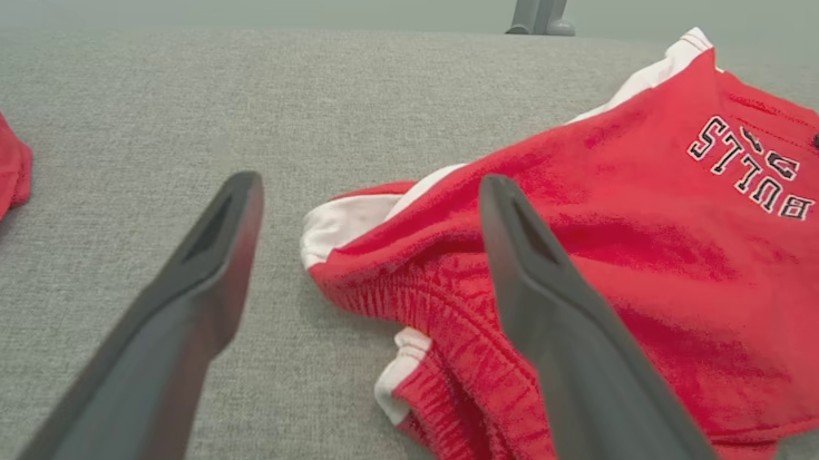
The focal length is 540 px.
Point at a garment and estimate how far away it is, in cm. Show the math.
Location: (748, 290)
Edge pixels: (572, 121), (771, 457)
Size in the image = sqrt((771 - 572)^2 + (457 - 121)^2) = 391 px
Actual size: about 13.0 cm
Depth = focal length * actual size / size in the image = 540 * 13.0 / 391 = 18.0 cm
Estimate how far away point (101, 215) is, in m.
0.23
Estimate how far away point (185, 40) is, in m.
0.37
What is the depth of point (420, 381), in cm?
16.0
